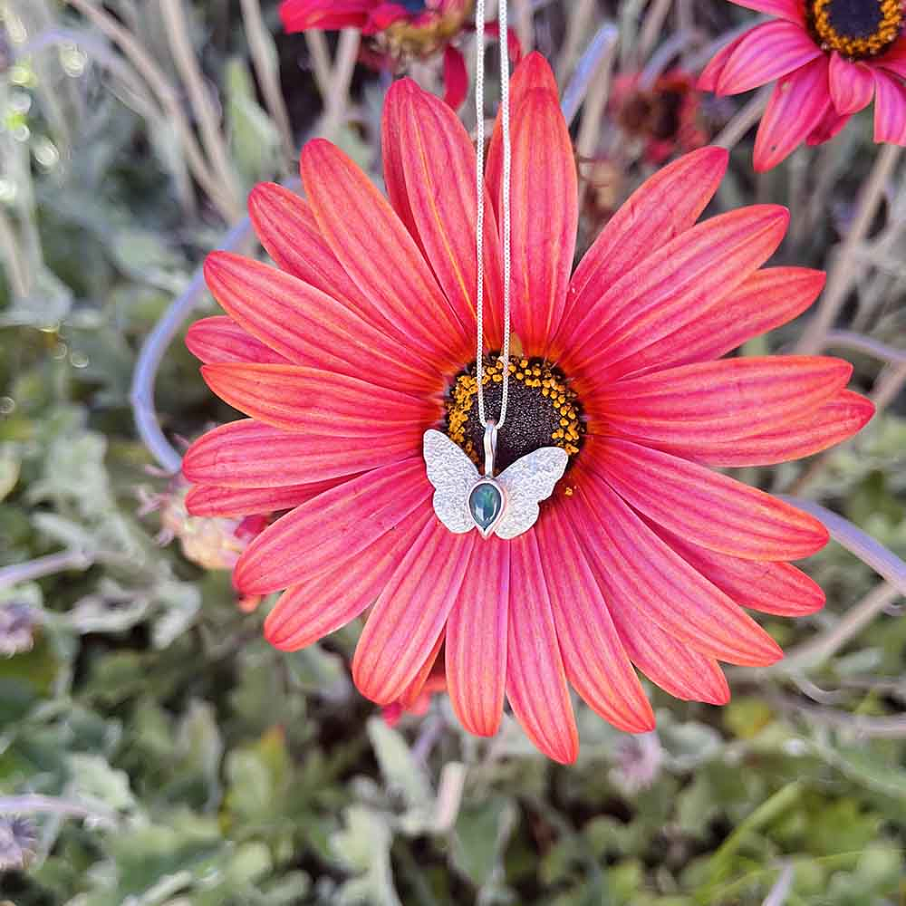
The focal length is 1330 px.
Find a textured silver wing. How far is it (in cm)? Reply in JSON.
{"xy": [449, 480], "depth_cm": 16.4}
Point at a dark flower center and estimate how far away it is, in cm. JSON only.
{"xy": [524, 409], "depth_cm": 17.7}
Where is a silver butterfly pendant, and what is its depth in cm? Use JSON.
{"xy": [487, 488], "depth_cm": 15.7}
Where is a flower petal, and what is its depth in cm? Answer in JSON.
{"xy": [718, 399], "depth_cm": 15.5}
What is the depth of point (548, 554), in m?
0.17
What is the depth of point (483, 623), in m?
0.17
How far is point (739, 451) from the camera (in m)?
0.16
